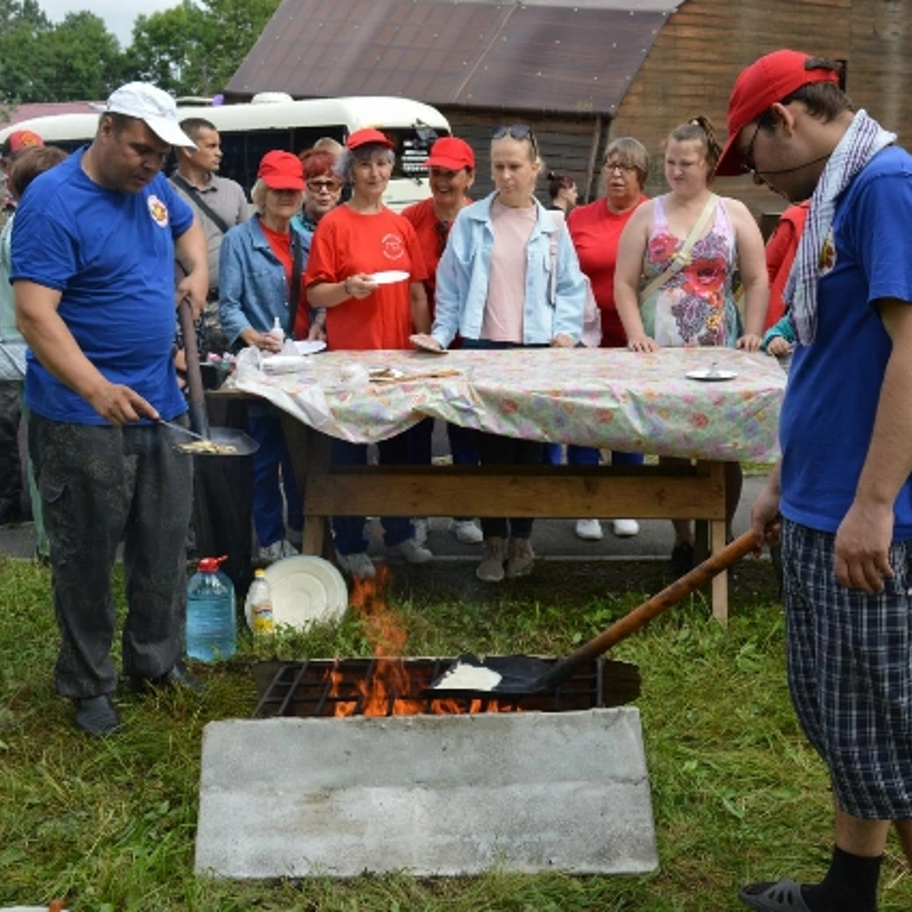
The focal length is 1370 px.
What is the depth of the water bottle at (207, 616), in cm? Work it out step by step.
Edges: (211, 557), (211, 662)
True span: about 40.3 cm
Apparent span = 662 - 557 = 105 px
Distance = focal length * true span / apparent span = 1370 * 40.3 / 105 = 525.8 cm
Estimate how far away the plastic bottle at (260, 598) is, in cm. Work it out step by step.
Edges: (256, 569), (262, 635)
True span: about 26.1 cm
Apparent span = sqrt((262 - 256)^2 + (635 - 569)^2) = 66 px
Distance = focal length * true span / apparent span = 1370 * 26.1 / 66 = 541.8 cm
